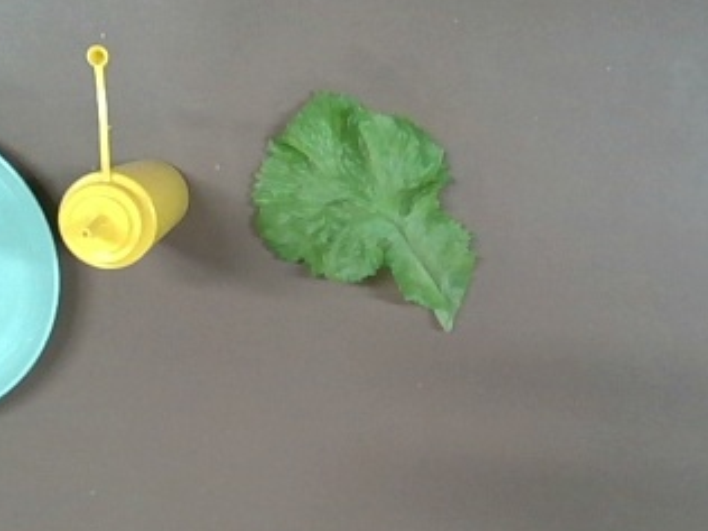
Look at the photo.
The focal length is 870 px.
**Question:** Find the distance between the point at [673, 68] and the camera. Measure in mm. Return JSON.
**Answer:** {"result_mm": 555}

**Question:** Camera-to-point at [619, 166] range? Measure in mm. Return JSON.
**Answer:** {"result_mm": 563}

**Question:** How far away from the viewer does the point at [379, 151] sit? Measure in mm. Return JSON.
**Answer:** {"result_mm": 526}

